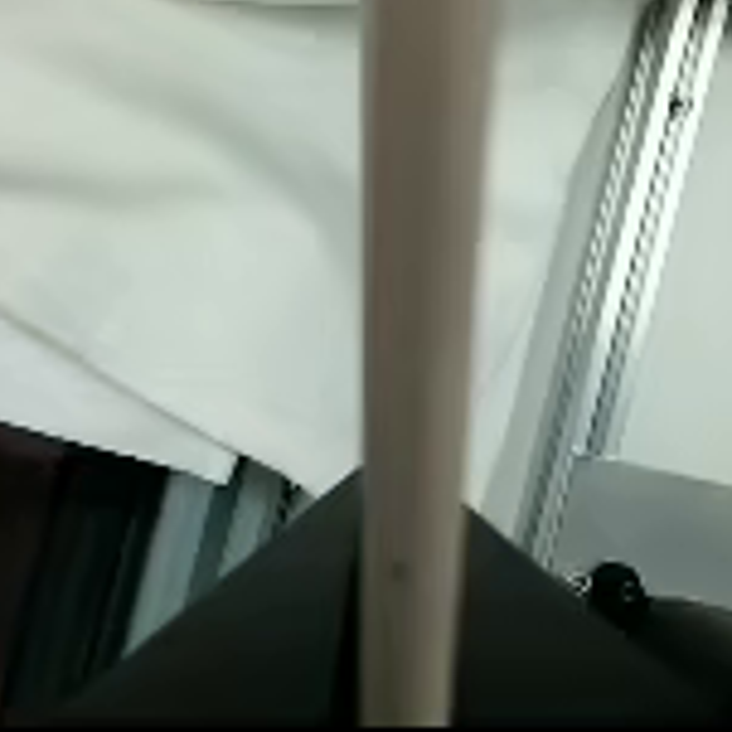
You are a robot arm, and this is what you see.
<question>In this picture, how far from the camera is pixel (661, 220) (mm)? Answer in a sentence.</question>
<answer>The camera is 384 millimetres from pixel (661, 220).</answer>
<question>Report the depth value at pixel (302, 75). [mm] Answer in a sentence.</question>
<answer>Pixel (302, 75) sits about 335 millimetres away.</answer>
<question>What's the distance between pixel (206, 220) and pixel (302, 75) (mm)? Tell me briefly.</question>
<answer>52 millimetres or so.</answer>
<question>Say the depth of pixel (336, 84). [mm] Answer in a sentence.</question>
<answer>The depth is 339 millimetres.</answer>
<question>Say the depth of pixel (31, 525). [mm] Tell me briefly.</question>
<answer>Around 318 millimetres.</answer>
